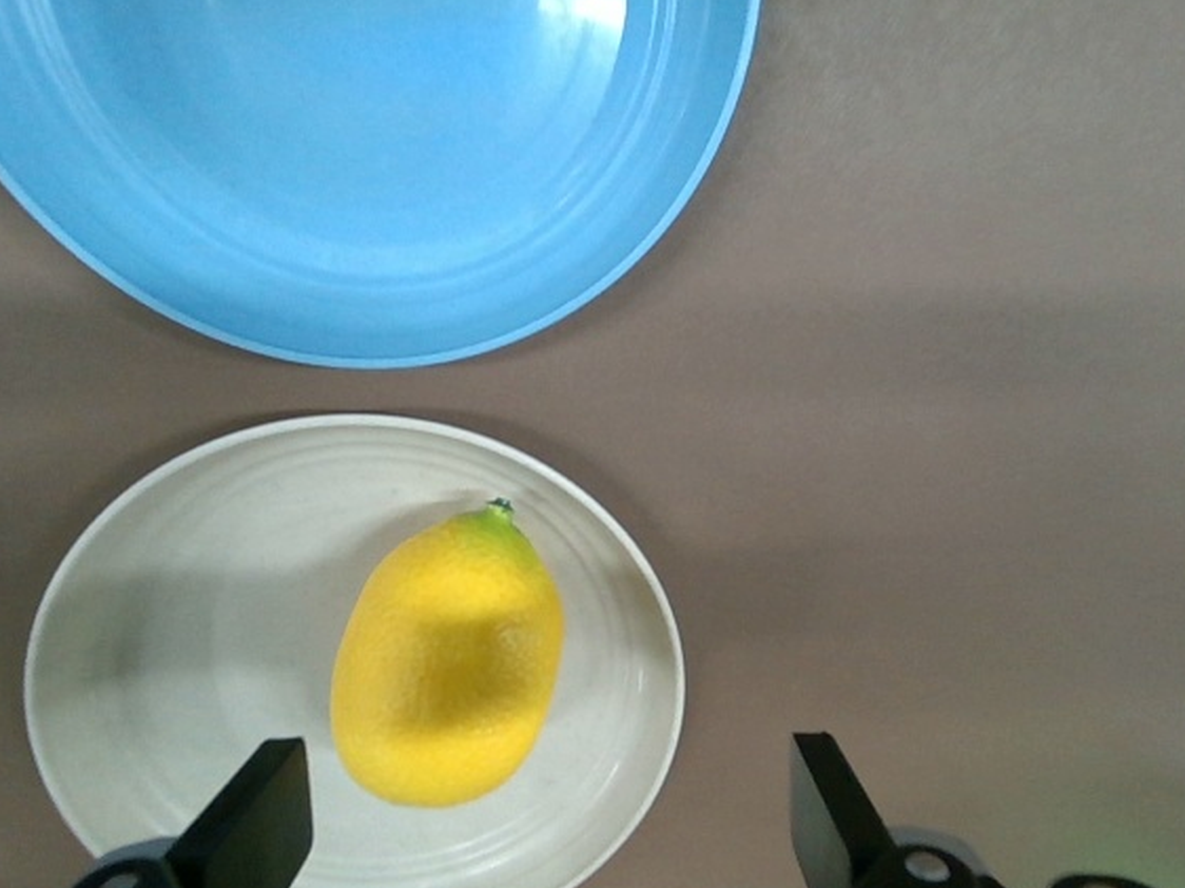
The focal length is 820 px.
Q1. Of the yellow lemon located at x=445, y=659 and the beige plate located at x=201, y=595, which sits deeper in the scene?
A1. The beige plate, I'd say.

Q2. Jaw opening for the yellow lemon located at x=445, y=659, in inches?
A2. Best guess: 2.3 in.

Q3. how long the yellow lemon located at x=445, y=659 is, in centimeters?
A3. Estimated 8.1 cm.

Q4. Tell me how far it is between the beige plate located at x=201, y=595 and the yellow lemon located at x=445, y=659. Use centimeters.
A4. 9.2 cm

